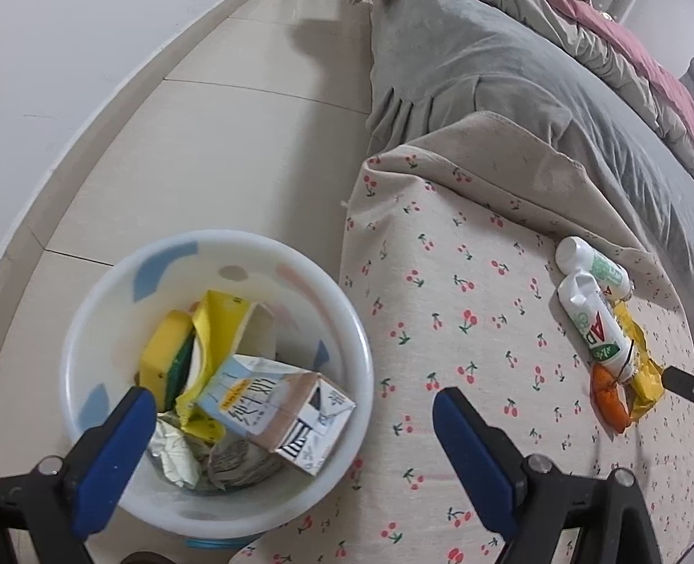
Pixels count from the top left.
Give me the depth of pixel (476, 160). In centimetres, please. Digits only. 25.7
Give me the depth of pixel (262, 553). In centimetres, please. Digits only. 20.3
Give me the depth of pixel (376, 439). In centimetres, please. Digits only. 17.9
